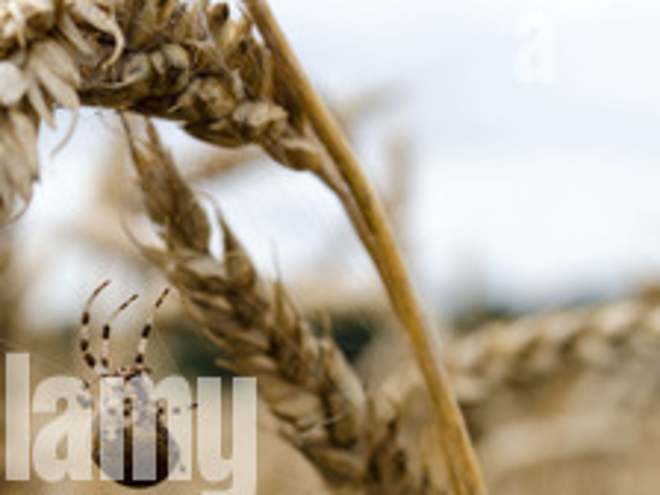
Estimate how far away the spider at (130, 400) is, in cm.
34.1
